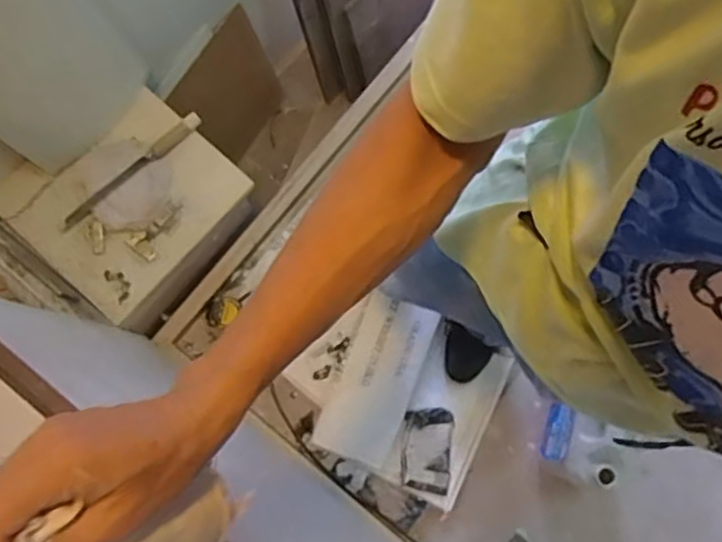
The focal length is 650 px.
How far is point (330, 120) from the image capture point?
1.828 m

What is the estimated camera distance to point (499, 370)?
1309mm

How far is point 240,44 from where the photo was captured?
154.2 cm

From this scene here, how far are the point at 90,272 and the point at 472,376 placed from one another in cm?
74.0

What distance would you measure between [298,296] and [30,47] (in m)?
0.889

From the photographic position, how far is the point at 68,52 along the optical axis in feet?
3.600

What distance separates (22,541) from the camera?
0.986 feet

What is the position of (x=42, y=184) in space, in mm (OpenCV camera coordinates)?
(-604, -163, 1225)

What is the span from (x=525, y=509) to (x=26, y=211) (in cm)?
110.8

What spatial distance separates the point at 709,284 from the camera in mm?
304

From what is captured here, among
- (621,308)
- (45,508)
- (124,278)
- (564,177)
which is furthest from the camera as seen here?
(124,278)

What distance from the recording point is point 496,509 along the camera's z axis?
4.201ft

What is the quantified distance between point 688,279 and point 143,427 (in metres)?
0.291

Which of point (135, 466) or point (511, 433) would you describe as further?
point (511, 433)

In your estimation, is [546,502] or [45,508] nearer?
[45,508]

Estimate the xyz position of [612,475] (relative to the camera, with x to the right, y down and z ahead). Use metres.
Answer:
(0.411, 0.335, 1.078)

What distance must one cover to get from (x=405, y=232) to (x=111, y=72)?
1.006 metres

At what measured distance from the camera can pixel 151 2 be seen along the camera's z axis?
1.213 meters

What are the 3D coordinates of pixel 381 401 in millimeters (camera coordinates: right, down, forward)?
(41, 260, 1303)

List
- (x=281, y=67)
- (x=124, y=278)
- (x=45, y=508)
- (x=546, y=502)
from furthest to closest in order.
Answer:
(x=281, y=67), (x=546, y=502), (x=124, y=278), (x=45, y=508)

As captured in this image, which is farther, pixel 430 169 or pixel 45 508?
pixel 430 169

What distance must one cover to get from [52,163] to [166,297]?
32.5 centimetres

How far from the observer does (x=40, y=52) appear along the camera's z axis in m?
1.054
